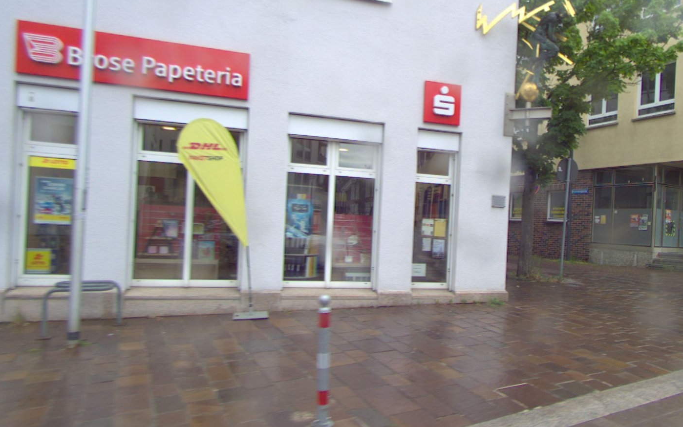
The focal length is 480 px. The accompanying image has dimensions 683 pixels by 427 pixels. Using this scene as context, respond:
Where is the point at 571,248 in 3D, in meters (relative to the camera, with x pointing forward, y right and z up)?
(18.06, 8.99, -1.33)

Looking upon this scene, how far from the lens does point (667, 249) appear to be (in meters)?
15.0

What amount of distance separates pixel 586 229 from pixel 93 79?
54.8 feet

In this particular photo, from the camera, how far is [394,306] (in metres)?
7.75

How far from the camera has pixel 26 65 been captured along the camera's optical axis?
676 cm

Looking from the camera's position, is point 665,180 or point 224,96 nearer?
point 224,96

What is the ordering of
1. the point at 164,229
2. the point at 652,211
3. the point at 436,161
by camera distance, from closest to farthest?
the point at 164,229
the point at 436,161
the point at 652,211

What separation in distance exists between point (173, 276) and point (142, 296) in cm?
53

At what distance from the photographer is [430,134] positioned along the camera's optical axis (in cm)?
801

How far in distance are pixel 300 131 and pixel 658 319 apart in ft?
19.7

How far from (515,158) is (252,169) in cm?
711

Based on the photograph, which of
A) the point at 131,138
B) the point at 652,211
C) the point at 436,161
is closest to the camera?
the point at 131,138

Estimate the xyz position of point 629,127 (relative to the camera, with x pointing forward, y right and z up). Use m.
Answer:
(15.89, 9.97, 2.87)

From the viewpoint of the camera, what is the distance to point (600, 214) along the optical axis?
17.1 meters

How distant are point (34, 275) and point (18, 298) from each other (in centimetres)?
39

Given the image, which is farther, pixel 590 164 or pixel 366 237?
pixel 590 164

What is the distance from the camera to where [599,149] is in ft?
55.8

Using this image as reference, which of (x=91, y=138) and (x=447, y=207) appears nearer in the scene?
(x=91, y=138)

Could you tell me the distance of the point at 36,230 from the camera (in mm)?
7410

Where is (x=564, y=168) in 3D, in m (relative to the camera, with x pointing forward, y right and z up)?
(11.15, 5.36, 1.05)

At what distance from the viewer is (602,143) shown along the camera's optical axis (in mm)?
16893

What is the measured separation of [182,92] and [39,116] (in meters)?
2.93

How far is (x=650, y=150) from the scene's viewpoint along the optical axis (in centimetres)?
1517
